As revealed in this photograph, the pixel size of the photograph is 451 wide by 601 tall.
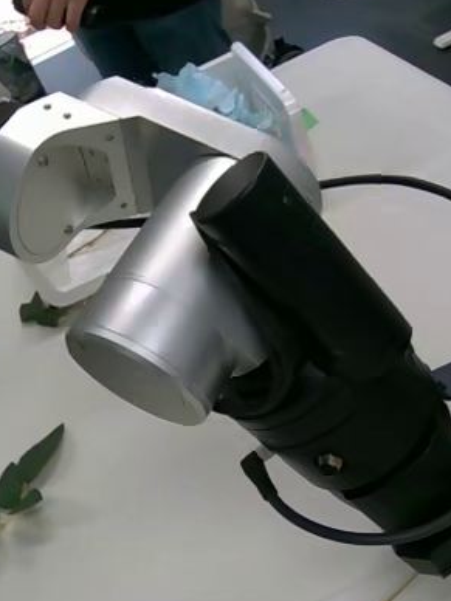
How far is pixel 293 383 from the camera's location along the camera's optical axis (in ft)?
0.829

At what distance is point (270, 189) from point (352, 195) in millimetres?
558

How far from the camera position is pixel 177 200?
0.252 m

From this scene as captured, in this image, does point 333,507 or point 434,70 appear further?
point 434,70

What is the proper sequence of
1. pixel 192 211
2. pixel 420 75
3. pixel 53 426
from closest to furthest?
pixel 192 211, pixel 53 426, pixel 420 75

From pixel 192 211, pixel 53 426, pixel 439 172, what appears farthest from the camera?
pixel 439 172

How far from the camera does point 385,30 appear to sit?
287.6cm

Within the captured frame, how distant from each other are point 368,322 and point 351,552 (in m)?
0.255

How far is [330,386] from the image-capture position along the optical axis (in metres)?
0.255

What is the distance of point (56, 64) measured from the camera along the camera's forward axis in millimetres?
4396

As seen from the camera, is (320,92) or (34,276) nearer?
(34,276)

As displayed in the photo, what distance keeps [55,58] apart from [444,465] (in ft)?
15.540

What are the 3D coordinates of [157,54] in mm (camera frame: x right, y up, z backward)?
(-138, 497, -1318)

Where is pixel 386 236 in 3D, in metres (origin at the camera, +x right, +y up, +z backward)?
(0.176, 0.069, -0.674)

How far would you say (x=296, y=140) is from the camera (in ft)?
2.382

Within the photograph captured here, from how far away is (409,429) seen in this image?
277 mm

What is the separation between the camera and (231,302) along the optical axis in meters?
0.235

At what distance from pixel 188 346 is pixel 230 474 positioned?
31.9 cm

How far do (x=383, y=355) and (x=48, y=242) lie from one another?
0.576ft

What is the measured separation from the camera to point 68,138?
0.293 metres

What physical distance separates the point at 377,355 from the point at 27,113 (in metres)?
0.197

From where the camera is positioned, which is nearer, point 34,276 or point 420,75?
point 34,276

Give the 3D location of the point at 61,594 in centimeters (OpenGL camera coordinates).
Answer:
(-13.7, -24.4, -48.4)
